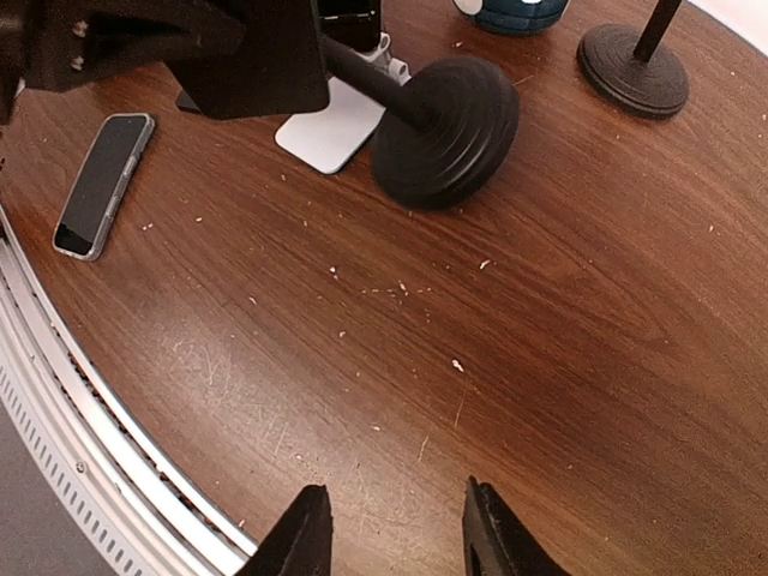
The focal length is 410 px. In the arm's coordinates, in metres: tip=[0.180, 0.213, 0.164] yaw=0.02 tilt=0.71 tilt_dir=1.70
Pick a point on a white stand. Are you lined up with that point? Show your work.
White stand: pixel (324, 138)
Spot straight below the gripper: (420, 444)
Offset right in the image ≈ -0.064 m
Offset up in the image ≈ 0.219 m
Image right, in the arm's axes = (cos(yaw), sin(yaw)) = (cos(0.02), sin(0.02)) = (1.000, 0.020)
Image up, in the arm's axes = (-sin(yaw), cos(yaw)) = (-0.020, 1.000)
Move = offset right × image right + offset up × image up = -0.064 × (1.000, 0.020) + 0.219 × (-0.020, 1.000) = (-0.068, 0.218) m
New position = tip + move = (0.180, 0.213) + (-0.068, 0.218) = (0.112, 0.431) m
Length of the move = √((-0.068)² + 0.218²) = 0.228 m
Lined up (within 0.02 m)? 0.228 ≥ 0.02, so no
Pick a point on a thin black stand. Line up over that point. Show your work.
Thin black stand: pixel (628, 65)
Spot straight below the gripper: (420, 444)
Offset right in the image ≈ 0.198 m
Offset up in the image ≈ 0.286 m
Image right, in the arm's axes = (cos(yaw), sin(yaw)) = (cos(0.02), sin(0.02)) = (1.000, 0.020)
Image up, in the arm's axes = (-sin(yaw), cos(yaw)) = (-0.020, 1.000)
Move = offset right × image right + offset up × image up = 0.198 × (1.000, 0.020) + 0.286 × (-0.020, 1.000) = (0.192, 0.290) m
New position = tip + move = (0.180, 0.213) + (0.192, 0.290) = (0.372, 0.503) m
Length of the move = √(0.192² + 0.290²) = 0.348 m
Lined up before moving (within 0.02 m)? 0.348 ≥ 0.02, so no
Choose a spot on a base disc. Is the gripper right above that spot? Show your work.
Base disc: pixel (430, 168)
Spot straight below the gripper: (420, 444)
Offset right in the image ≈ 0.014 m
Offset up in the image ≈ 0.158 m
Image right, in the arm's axes = (cos(yaw), sin(yaw)) = (cos(0.02), sin(0.02)) = (1.000, 0.020)
Image up, in the arm's axes = (-sin(yaw), cos(yaw)) = (-0.020, 1.000)
Move = offset right × image right + offset up × image up = 0.014 × (1.000, 0.020) + 0.158 × (-0.020, 1.000) = (0.011, 0.158) m
New position = tip + move = (0.180, 0.213) + (0.011, 0.158) = (0.191, 0.371) m
Length of the move = √(0.011² + 0.158²) = 0.158 m
Lined up (within 0.02 m)? 0.158 ≥ 0.02, so no
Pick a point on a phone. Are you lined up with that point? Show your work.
Phone: pixel (124, 135)
Spot straight below the gripper: (420, 444)
Offset right in the image ≈ -0.273 m
Offset up in the image ≈ 0.263 m
Image right, in the arm's axes = (cos(yaw), sin(yaw)) = (cos(0.02), sin(0.02)) = (1.000, 0.020)
Image up, in the arm's axes = (-sin(yaw), cos(yaw)) = (-0.020, 1.000)
Move = offset right × image right + offset up × image up = -0.273 × (1.000, 0.020) + 0.263 × (-0.020, 1.000) = (-0.278, 0.258) m
New position = tip + move = (0.180, 0.213) + (-0.278, 0.258) = (-0.098, 0.471) m
Length of the move = √((-0.278)² + 0.258²) = 0.379 m
Lined up (within 0.02 m)? 0.379 ≥ 0.02, so no
